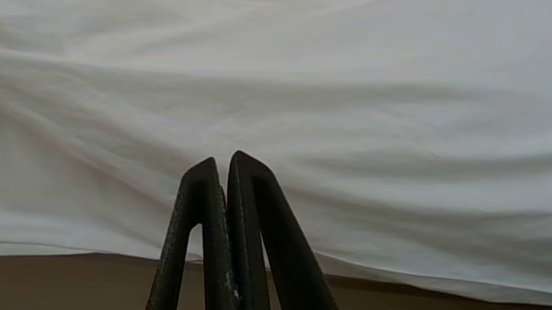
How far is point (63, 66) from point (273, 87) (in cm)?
18.7

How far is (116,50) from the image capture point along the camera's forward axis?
1.599 ft

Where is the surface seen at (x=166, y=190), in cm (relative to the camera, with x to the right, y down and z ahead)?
(-10.5, 3.3, 52.3)

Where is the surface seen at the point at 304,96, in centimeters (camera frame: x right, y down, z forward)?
(2.1, -4.7, 46.7)

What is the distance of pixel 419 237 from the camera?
0.510 metres

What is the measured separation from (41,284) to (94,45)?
1.793 feet

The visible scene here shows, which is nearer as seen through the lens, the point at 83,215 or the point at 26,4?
the point at 26,4

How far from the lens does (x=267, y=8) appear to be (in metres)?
0.521

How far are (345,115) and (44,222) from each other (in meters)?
0.415

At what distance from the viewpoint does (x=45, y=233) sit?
662 millimetres

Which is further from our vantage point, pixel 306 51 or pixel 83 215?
pixel 83 215

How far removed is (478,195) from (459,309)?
1.357ft

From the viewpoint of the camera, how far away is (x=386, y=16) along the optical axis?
1.652 ft

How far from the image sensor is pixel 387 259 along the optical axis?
20.85 inches

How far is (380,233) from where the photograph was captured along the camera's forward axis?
513 mm

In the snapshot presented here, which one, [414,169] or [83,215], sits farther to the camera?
[83,215]

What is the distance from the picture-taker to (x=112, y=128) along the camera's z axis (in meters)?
0.489

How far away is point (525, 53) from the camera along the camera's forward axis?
19.10 inches

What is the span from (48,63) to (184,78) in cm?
13.0

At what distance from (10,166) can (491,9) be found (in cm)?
52.2

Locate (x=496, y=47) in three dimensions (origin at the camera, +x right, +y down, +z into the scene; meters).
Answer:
(0.170, -0.084, 0.485)
